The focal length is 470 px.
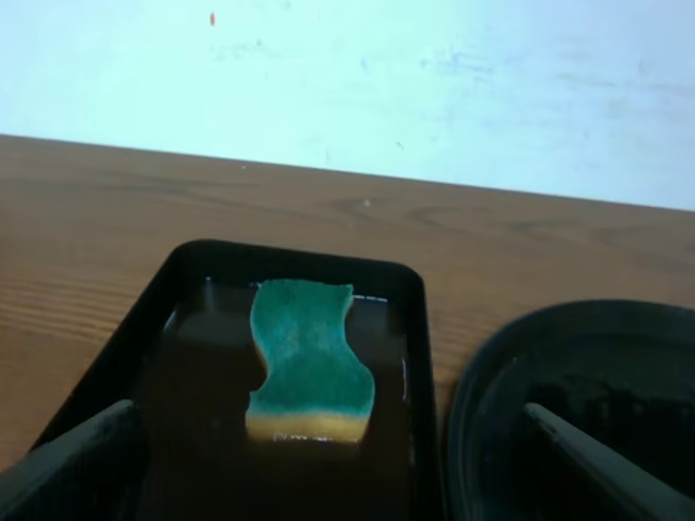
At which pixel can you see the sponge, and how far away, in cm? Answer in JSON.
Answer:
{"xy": [312, 342], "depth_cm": 29.5}

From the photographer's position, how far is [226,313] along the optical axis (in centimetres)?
35.0

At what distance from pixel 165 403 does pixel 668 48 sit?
1.976ft

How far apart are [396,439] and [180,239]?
0.910 ft

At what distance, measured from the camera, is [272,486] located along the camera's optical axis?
24.1 cm

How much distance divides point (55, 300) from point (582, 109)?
1.889ft

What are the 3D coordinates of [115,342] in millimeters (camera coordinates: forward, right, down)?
(268, -136, 48)

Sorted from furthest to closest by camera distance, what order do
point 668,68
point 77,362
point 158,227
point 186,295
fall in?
point 668,68 → point 158,227 → point 186,295 → point 77,362

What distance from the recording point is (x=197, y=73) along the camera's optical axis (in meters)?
0.548

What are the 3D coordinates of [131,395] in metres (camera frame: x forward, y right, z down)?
(0.277, -0.131, 0.082)

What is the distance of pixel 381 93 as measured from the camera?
0.553 m

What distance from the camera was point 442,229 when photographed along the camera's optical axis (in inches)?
19.69

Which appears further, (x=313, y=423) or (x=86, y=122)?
(x=86, y=122)

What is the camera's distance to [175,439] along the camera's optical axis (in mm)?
257

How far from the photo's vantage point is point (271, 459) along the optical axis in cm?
25.3

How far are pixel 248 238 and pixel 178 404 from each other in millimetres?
205

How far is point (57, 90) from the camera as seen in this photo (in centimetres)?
56.8

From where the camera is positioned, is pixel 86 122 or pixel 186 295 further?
pixel 86 122
